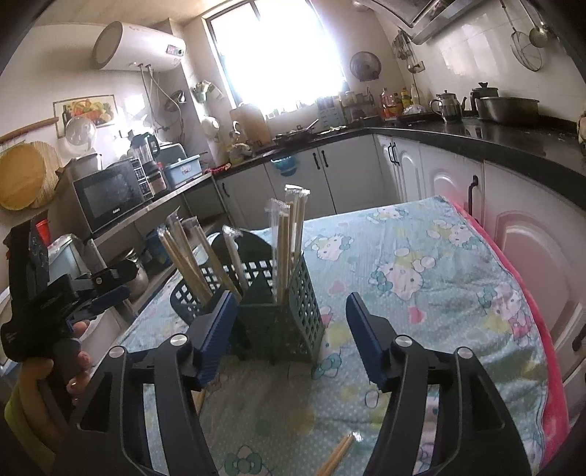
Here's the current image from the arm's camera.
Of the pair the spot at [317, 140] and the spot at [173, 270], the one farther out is the spot at [317, 140].
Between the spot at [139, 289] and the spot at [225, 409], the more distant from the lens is the spot at [139, 289].
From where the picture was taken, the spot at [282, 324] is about 0.22 meters away.
